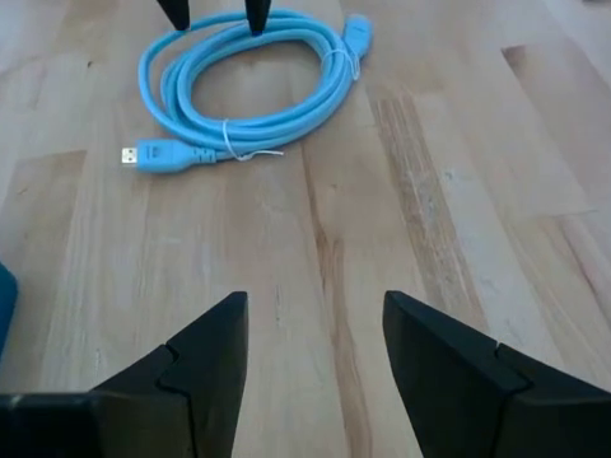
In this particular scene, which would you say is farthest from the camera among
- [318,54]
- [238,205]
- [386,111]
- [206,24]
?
[206,24]

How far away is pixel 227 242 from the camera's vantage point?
0.217 meters

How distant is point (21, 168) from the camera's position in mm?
256

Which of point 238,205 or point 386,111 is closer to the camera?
point 238,205

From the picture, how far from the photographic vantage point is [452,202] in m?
0.223

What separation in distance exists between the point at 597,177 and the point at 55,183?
0.310m

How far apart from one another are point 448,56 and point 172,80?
18.7cm

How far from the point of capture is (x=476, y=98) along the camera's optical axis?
0.860ft

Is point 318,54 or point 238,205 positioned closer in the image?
point 238,205

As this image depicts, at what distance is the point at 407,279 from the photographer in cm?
20.1

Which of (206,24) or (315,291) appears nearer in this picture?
(315,291)

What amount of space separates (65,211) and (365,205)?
175mm

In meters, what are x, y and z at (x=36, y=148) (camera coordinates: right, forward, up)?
(-0.182, 0.265, 0.055)

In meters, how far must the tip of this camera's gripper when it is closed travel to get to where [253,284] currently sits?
0.098

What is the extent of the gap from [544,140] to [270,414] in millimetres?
208

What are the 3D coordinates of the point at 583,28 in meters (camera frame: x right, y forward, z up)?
(0.187, 0.291, 0.135)

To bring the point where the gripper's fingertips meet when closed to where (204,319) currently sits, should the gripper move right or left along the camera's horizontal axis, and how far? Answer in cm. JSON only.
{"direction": "left", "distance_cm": 2.3}

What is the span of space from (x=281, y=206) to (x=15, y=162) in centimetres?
18.5

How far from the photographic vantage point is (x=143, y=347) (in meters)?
0.189

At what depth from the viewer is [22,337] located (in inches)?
7.65

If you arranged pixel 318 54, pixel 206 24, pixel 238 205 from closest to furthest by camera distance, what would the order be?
pixel 238 205 < pixel 318 54 < pixel 206 24

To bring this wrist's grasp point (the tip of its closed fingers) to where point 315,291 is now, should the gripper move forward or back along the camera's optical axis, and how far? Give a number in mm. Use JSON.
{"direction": "forward", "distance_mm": 90}

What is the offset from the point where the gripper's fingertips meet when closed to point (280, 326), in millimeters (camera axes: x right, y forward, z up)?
(-14, 82, -25)

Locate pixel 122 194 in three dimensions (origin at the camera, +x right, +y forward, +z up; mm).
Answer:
(-109, 239, 21)

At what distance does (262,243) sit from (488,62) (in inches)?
7.67

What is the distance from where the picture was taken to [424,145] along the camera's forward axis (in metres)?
0.245

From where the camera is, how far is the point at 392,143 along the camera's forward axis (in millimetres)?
247
